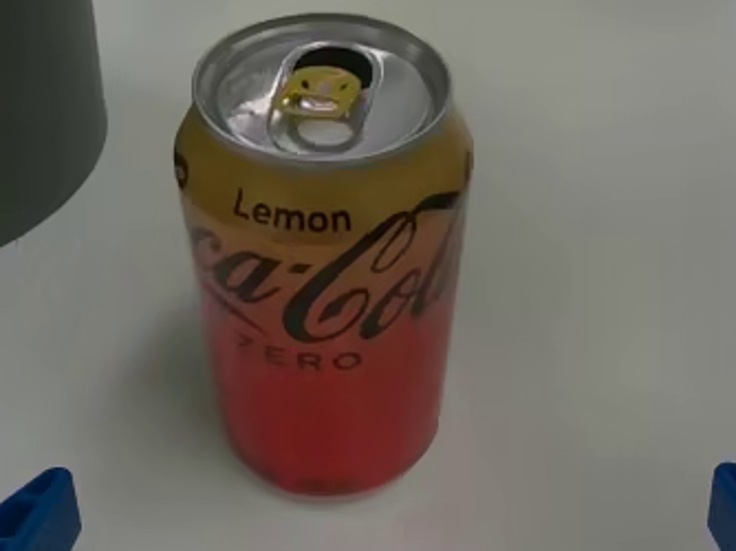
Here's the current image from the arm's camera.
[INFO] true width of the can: 6.1 centimetres.
